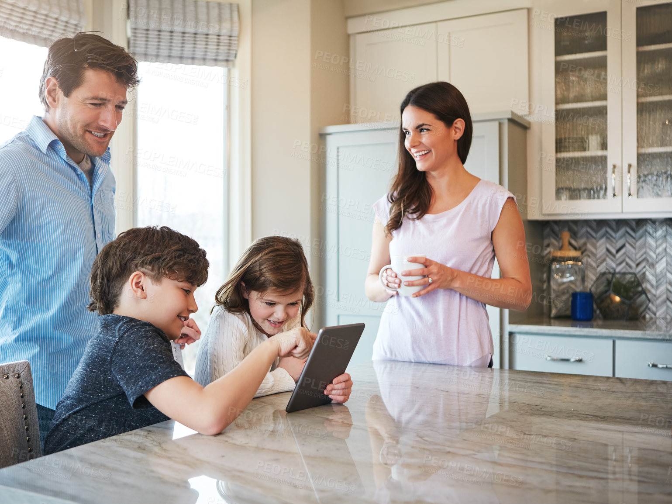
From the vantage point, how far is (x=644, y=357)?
271 cm

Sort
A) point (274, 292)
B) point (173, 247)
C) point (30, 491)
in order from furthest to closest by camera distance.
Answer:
1. point (274, 292)
2. point (173, 247)
3. point (30, 491)

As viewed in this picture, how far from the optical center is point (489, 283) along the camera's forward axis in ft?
5.50

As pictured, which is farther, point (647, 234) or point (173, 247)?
point (647, 234)

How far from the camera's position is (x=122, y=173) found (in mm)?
2949

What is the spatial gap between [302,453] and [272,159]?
252cm

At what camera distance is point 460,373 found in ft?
4.97

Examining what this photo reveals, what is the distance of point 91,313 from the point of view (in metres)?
1.48

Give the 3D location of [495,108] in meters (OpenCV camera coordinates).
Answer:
(0.82, -0.74, 3.27)

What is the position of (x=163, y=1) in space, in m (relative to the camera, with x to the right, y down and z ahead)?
(-0.82, -1.20, 2.99)

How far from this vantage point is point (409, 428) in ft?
3.34

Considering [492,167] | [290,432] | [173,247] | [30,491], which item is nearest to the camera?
[30,491]

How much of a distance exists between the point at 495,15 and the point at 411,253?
2.02 metres

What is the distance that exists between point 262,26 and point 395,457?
2.81m

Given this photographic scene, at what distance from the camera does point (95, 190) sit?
5.05 ft

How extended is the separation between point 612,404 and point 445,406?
318 millimetres

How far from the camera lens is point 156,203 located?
306cm

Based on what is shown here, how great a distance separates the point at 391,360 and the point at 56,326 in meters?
0.86

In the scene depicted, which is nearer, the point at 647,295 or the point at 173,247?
the point at 173,247

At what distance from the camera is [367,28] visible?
3522 millimetres

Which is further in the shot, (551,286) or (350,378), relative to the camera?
(551,286)

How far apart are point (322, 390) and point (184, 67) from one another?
7.88 feet

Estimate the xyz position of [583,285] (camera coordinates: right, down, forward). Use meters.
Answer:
(1.27, 0.17, 3.28)
